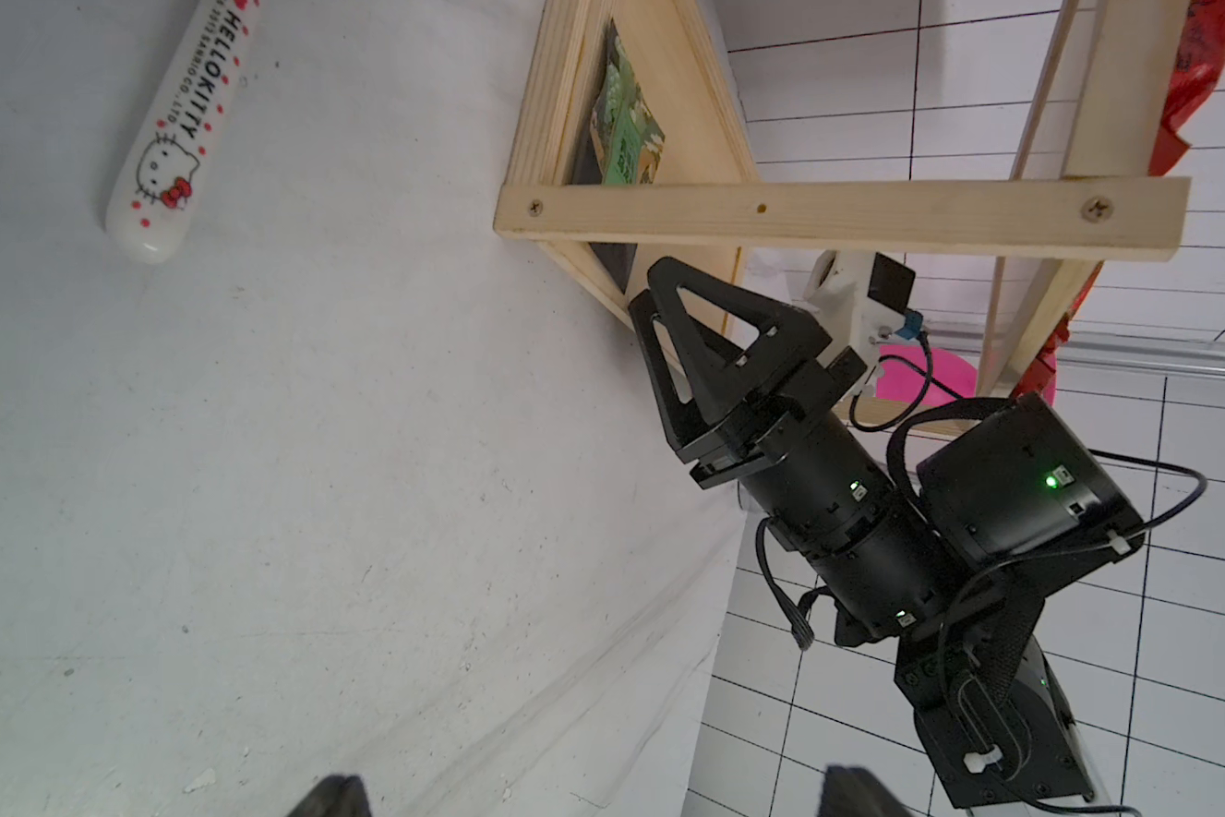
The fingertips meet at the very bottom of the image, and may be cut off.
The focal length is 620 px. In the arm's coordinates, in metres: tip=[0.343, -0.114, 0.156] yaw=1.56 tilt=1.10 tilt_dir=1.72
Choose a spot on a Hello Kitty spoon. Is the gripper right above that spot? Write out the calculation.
Hello Kitty spoon: at (183, 126)
Where the gripper would land: (83, 576)
Error right in the image ≈ 0.042 m
Error up in the image ≈ 0.100 m
Image right, in the arm's axes = (cos(yaw), sin(yaw)) = (cos(1.56), sin(1.56)) = (0.011, 1.000)
Image up, in the arm's axes = (-sin(yaw), cos(yaw)) = (-1.000, 0.011)
Move = error right · image right + error up · image up = 0.042 · (0.011, 1.000) + 0.100 · (-1.000, 0.011) = (-0.100, 0.043) m
Goal = tip + move = (0.343, -0.114) + (-0.100, 0.043) = (0.243, -0.071) m
Length of the move = √((-0.100)² + 0.043²) = 0.109 m
Lined up (within 0.02 m)? 0.109 ≥ 0.02, so no
